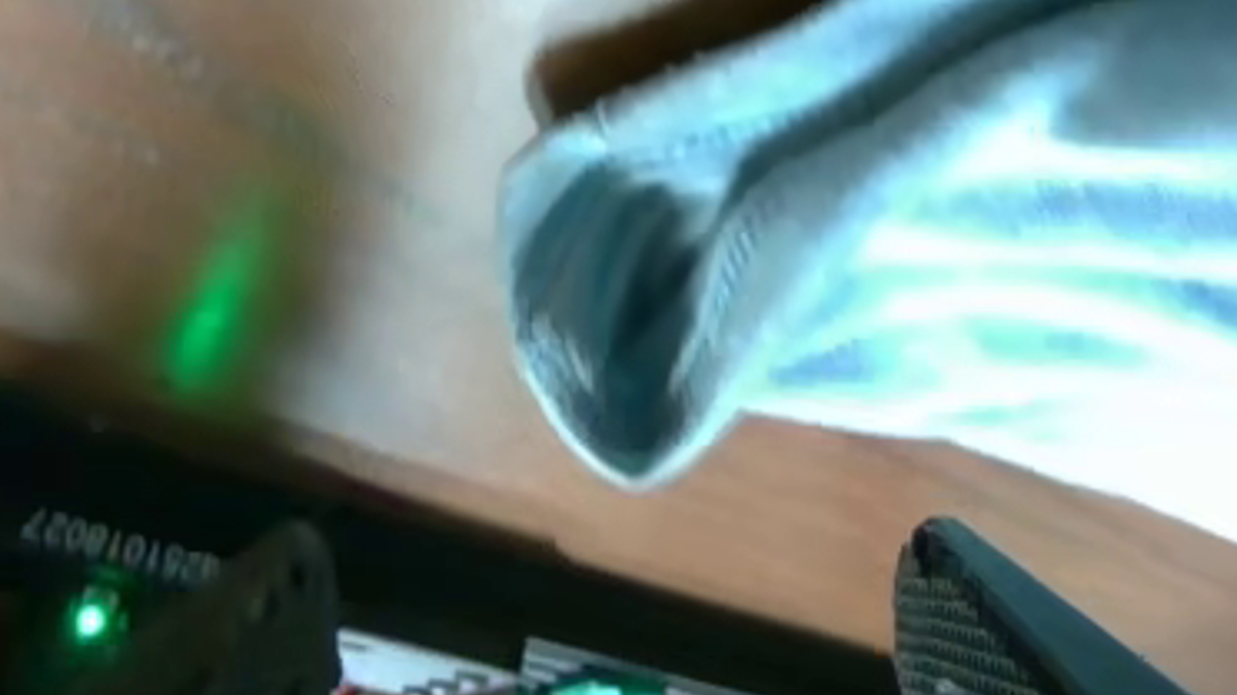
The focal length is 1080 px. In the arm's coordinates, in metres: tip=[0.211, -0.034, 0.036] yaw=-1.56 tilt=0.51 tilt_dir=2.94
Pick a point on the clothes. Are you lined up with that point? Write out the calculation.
Clothes: pixel (643, 314)
Going straight down, the gripper lands at: (659, 172)
Gap right in the image ≈ 0.000 m
Gap up in the image ≈ -0.016 m
Image right, in the arm's axes = (cos(yaw), sin(yaw)) = (cos(-1.56), sin(-1.56)) = (0.011, -1.000)
Image up, in the arm's axes = (-sin(yaw), cos(yaw)) = (1.000, 0.011)
Move = gap right × image right + gap up × image up = 0.000 × (0.011, -1.000) + (-0.016) × (1.000, 0.011) = (-0.016, 0.000) m
Goal = tip + move = (0.211, -0.034) + (-0.016, 0.000) = (0.195, -0.034) m
Length of the move = √((-0.016)² + 0.000²) = 0.016 m
Lined up (within 0.02 m)? 0.016 < 0.02, so yes
